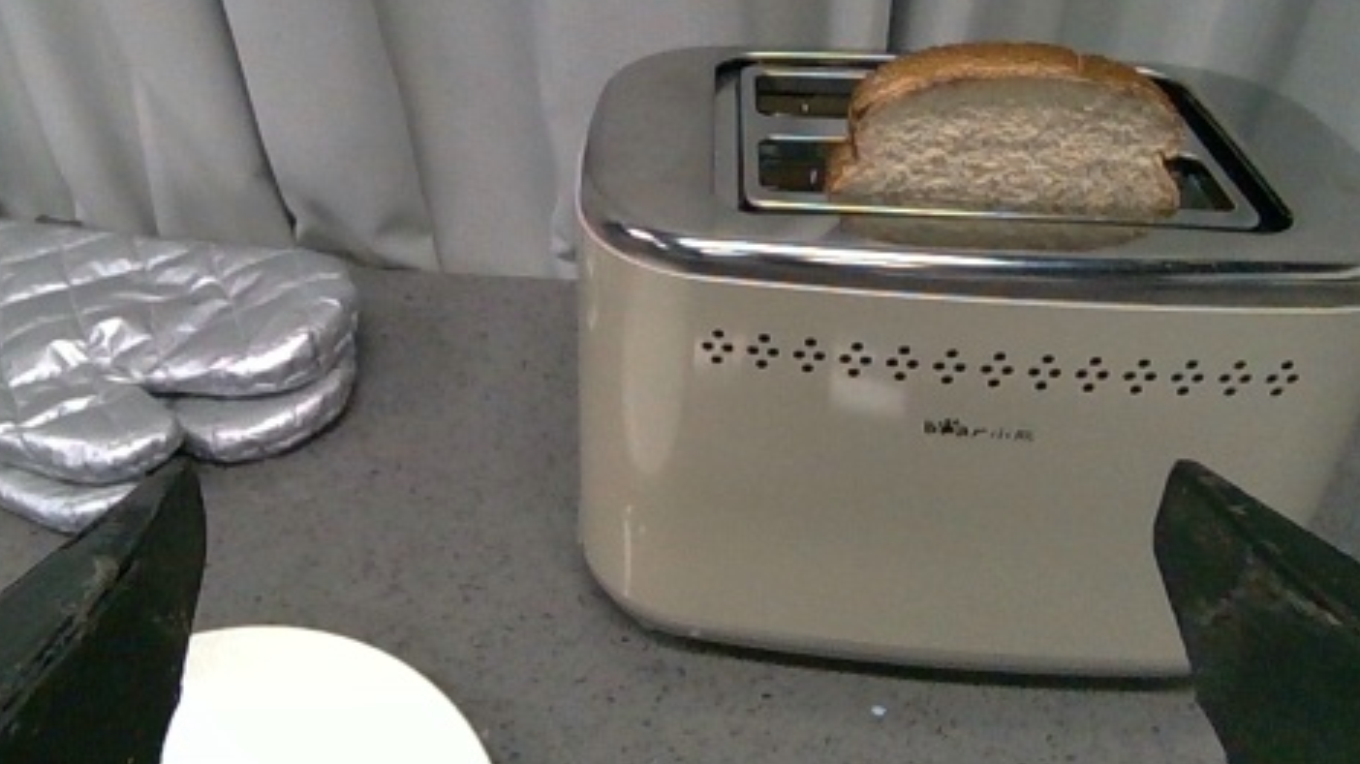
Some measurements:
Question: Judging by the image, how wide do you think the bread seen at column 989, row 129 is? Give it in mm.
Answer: 48 millimeters

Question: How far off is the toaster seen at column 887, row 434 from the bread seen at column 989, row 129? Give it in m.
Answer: 0.095 meters

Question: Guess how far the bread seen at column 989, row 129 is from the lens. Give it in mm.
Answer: 334 millimeters

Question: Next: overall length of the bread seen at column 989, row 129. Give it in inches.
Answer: 3.7 inches

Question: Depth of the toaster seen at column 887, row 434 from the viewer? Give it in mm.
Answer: 347 millimeters

